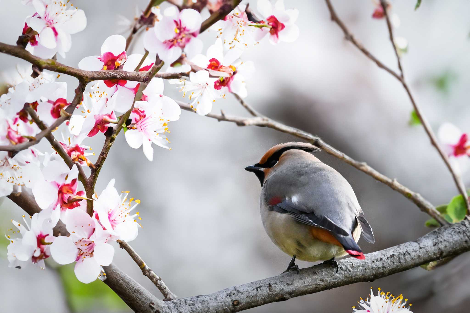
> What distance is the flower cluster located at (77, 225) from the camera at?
41.1 centimeters
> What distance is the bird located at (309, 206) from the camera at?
58.3 centimeters
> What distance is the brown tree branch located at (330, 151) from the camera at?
58.8 centimeters
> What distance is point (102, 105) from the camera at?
42.8 centimeters
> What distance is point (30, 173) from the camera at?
42.2 centimeters
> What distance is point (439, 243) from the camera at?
59.4 centimeters
